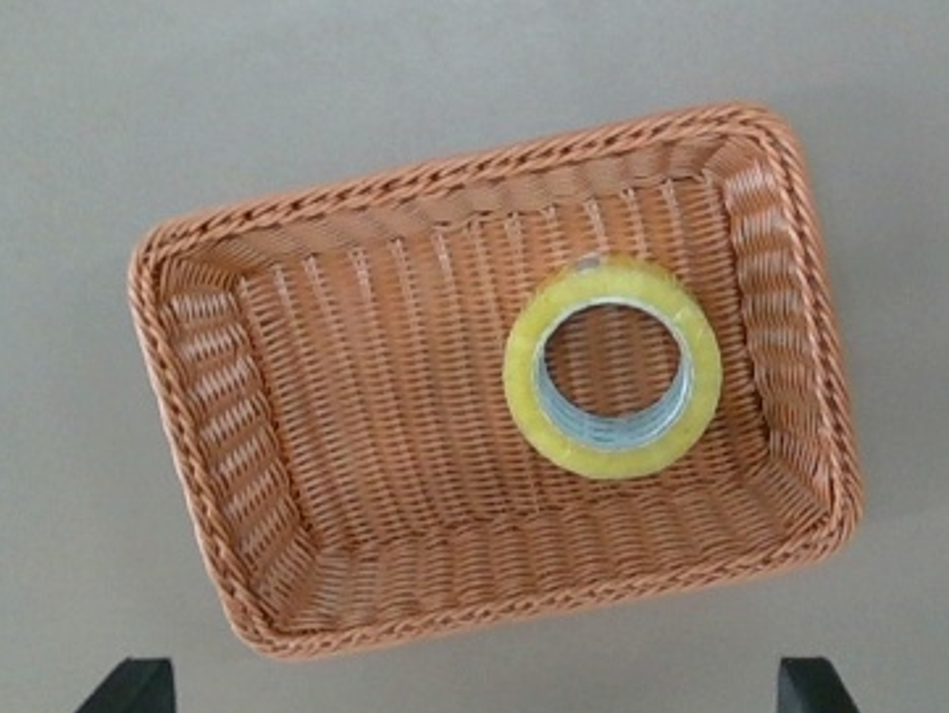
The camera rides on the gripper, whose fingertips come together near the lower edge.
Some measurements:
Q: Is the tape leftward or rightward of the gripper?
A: right
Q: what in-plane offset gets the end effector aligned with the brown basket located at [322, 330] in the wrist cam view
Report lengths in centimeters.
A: left: 11.5; up: 0.7
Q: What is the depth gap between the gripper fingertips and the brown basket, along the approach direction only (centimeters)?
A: 40.8
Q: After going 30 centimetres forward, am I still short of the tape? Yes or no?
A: Yes
